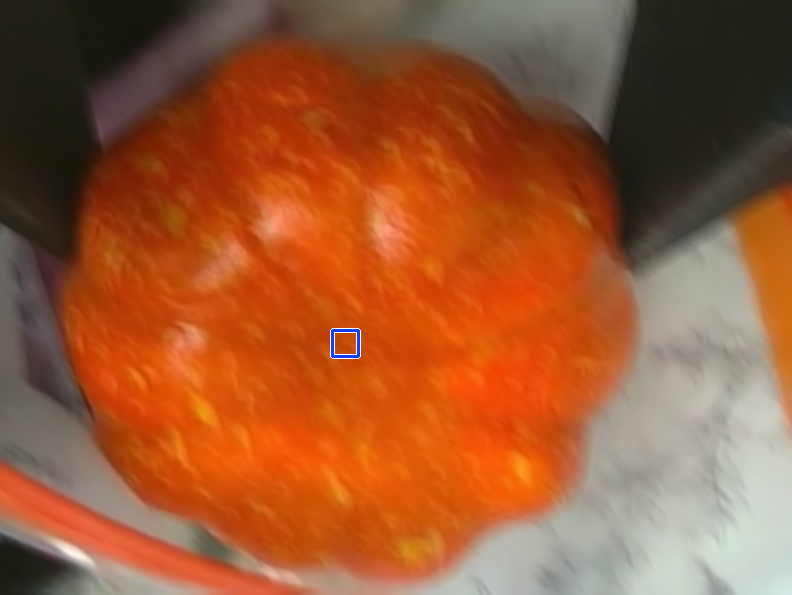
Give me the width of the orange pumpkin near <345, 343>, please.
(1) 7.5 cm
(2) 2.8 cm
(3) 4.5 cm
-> (1) 7.5 cm
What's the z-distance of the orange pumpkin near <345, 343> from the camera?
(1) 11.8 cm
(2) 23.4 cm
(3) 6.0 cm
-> (1) 11.8 cm
